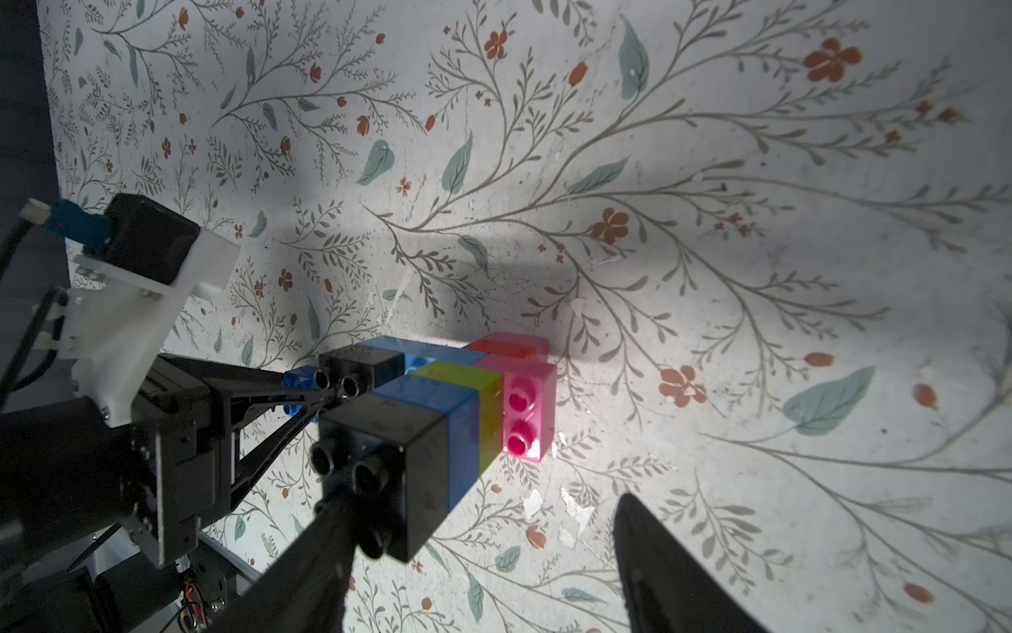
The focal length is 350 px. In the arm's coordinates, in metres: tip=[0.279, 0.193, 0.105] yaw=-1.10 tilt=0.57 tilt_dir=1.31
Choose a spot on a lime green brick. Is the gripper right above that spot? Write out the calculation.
Lime green brick: at (479, 379)
Going straight down, the gripper lands at: (543, 442)
Gap right in the image ≈ -0.020 m
Gap up in the image ≈ 0.024 m
Image right, in the arm's axes = (cos(yaw), sin(yaw)) = (cos(-1.10), sin(-1.10)) = (0.454, -0.891)
Image up, in the arm's axes = (-sin(yaw), cos(yaw)) = (0.891, 0.454)
Move = gap right × image right + gap up × image up = -0.020 × (0.454, -0.891) + 0.024 × (0.891, 0.454) = (0.012, 0.029) m
New position = tip + move = (0.279, 0.193) + (0.012, 0.029) = (0.291, 0.222) m
Distance to move = √(0.012² + 0.029²) = 0.031 m
Lined up (within 0.02 m)? 0.031 ≥ 0.02, so no
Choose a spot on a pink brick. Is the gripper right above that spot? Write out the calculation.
Pink brick: at (528, 376)
Going straight down, the gripper lands at: (543, 442)
Gap right in the image ≈ -0.006 m
Gap up in the image ≈ 0.023 m
Image right, in the arm's axes = (cos(yaw), sin(yaw)) = (cos(-1.10), sin(-1.10)) = (0.454, -0.891)
Image up, in the arm's axes = (-sin(yaw), cos(yaw)) = (0.891, 0.454)
Move = gap right × image right + gap up × image up = -0.006 × (0.454, -0.891) + 0.023 × (0.891, 0.454) = (0.018, 0.016) m
New position = tip + move = (0.279, 0.193) + (0.018, 0.016) = (0.297, 0.209) m
Distance to move = √(0.018² + 0.016²) = 0.024 m
Lined up (within 0.02 m)? 0.024 ≥ 0.02, so no
